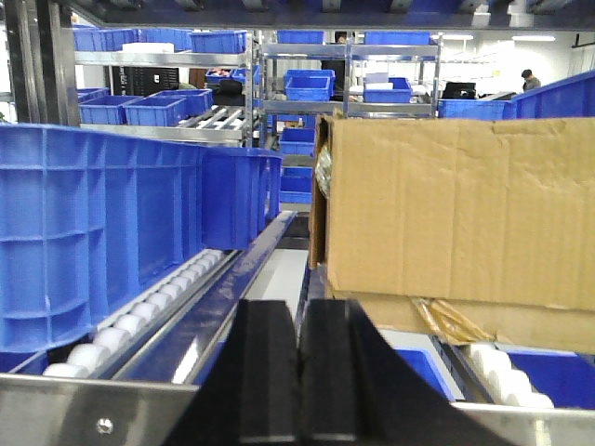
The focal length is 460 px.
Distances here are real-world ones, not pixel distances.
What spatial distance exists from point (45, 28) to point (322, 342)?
1.125 meters

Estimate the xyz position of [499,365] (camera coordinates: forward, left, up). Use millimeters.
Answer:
(408, -179, -141)

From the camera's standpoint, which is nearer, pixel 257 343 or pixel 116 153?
pixel 257 343

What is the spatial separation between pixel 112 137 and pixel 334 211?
226mm

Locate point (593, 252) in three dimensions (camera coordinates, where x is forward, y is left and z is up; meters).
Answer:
(0.425, -0.271, -0.043)

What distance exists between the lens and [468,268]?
0.446m

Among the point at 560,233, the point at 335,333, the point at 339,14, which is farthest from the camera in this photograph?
the point at 339,14

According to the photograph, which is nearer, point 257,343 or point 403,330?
point 257,343

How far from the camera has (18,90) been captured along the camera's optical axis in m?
0.977

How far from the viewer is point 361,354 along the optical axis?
8.8 centimetres

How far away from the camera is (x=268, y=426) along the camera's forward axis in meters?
0.071

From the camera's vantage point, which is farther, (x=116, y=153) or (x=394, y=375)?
(x=116, y=153)

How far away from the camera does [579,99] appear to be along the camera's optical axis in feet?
2.998

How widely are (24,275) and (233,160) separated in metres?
0.468

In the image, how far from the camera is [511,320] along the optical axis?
1.459 ft

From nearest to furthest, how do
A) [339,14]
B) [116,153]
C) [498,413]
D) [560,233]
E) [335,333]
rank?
[335,333] → [498,413] → [560,233] → [116,153] → [339,14]

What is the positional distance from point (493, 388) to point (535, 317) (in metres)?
0.094

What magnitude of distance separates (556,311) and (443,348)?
111mm

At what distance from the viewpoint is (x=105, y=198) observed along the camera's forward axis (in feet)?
1.445

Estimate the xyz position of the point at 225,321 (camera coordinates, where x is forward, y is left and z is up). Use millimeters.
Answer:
(421, 65, -106)

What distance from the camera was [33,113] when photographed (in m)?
1.010

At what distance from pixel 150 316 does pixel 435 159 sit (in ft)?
1.139

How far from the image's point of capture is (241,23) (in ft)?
3.629
